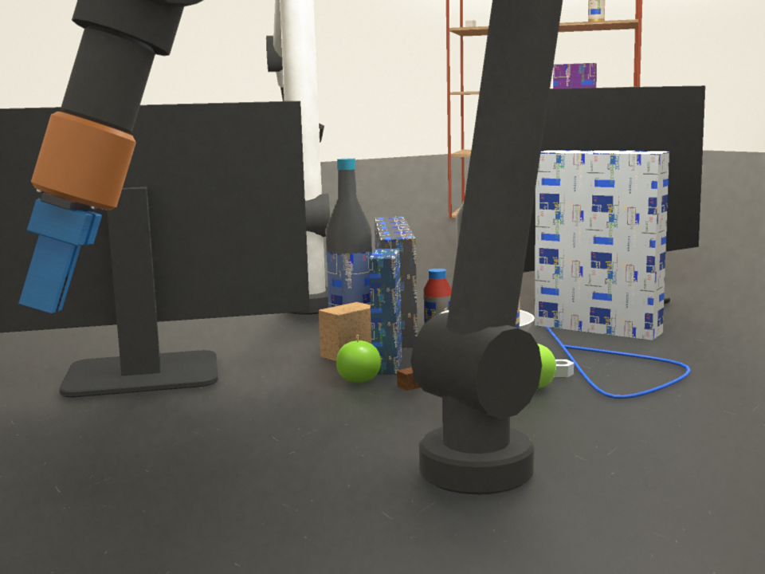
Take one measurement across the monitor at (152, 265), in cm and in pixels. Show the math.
Actual size ~ 40.2 cm
Opposite edges: (149, 104), (156, 389)
Size in the image = sqrt((156 - 149)**2 + (389 - 104)**2) = 285 px
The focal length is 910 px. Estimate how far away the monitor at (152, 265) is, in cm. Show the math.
Depth = focal length * actual size / size in the image = 910 * 40.2 / 285 = 128.4 cm
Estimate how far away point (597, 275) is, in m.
1.51
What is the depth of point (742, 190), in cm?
370.5
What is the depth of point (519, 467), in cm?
92.5
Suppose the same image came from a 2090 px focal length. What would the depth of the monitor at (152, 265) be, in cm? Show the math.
Depth = focal length * actual size / size in the image = 2090 * 40.2 / 285 = 294.8 cm
